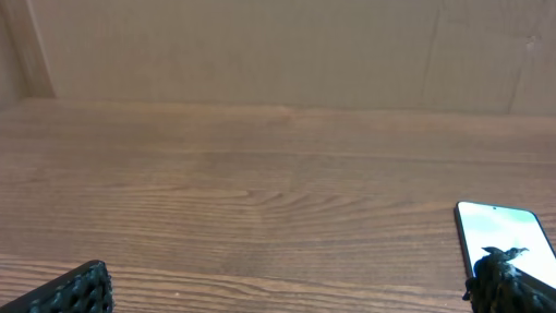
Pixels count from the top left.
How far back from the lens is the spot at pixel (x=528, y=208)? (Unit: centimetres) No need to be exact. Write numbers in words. thirty-seven centimetres
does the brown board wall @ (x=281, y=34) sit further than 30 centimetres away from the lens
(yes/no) yes
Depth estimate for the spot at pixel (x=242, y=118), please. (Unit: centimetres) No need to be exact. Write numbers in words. fifty-eight centimetres
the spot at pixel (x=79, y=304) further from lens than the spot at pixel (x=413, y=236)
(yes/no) no
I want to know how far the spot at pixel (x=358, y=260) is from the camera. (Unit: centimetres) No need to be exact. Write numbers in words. thirty-two centimetres
